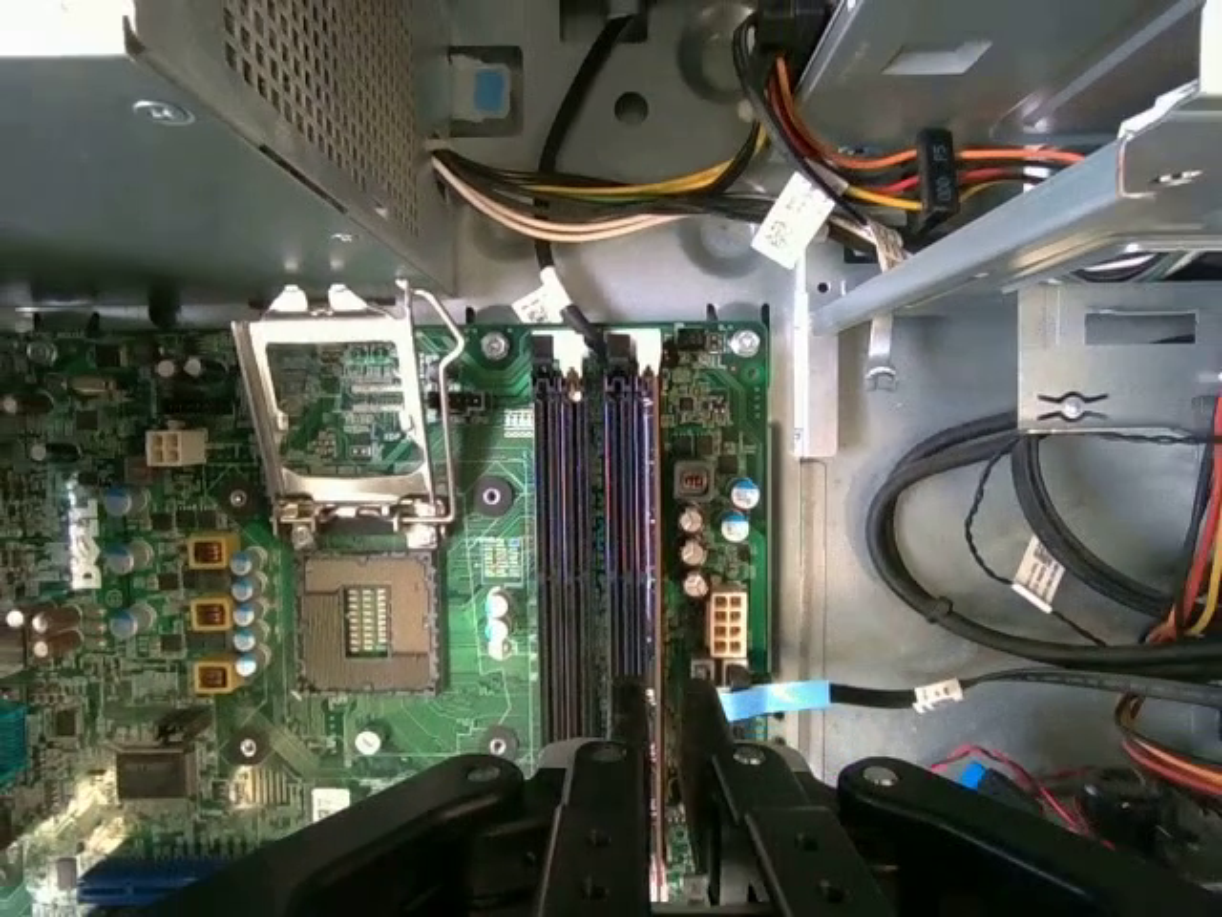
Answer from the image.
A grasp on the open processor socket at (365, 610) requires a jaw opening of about 4.1 cm.
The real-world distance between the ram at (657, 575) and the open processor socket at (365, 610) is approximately 8.7 cm.
